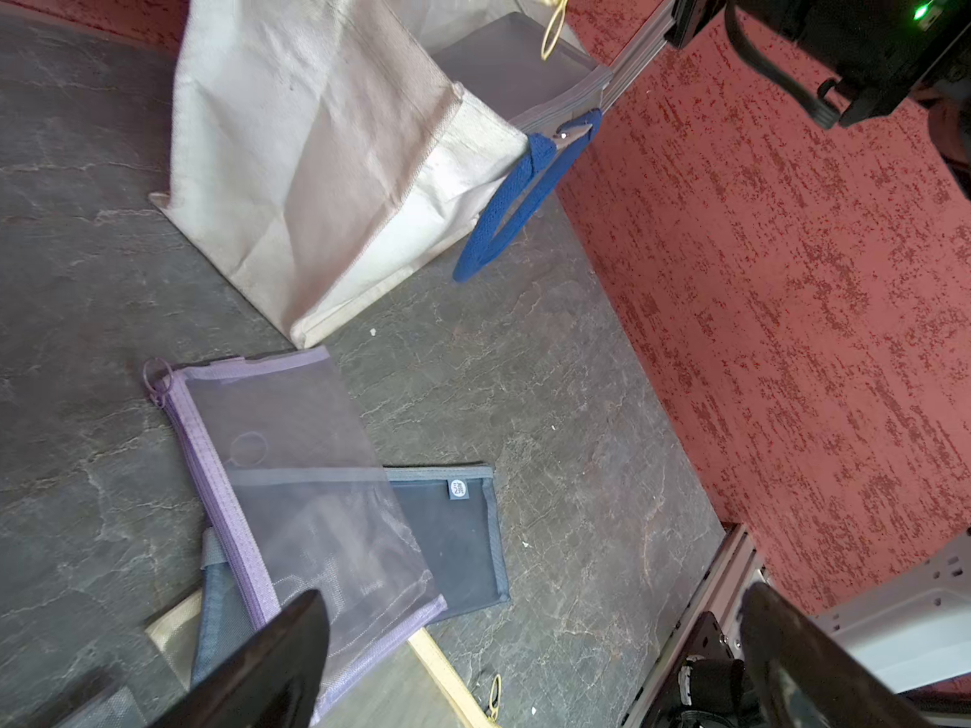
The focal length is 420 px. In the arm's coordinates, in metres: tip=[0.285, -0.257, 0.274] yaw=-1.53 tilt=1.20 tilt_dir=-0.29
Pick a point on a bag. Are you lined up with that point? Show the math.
Bag: pixel (302, 508)
Spot straight below the gripper: (263, 653)
Error right in the picture: about -0.005 m (measured parallel to the ground, though from here the point appears right of the landing spot)
Error up in the picture: about 0.081 m
Picture right, in the arm's axes = (cos(yaw), sin(yaw)) = (cos(-1.53), sin(-1.53)) = (0.041, -0.999)
Picture up, in the arm's axes = (-sin(yaw), cos(yaw)) = (0.999, 0.041)
Move = error right * picture right + error up * picture up = -0.005 * (0.041, -0.999) + 0.081 * (0.999, 0.041) = (0.081, 0.008) m
Target = tip + move = (0.285, -0.257) + (0.081, 0.008) = (0.366, -0.249) m
Length of the move = sqrt(0.081^2 + 0.008^2) = 0.081 m
Lined up (within 0.02 m)? 0.081 >= 0.02, so no
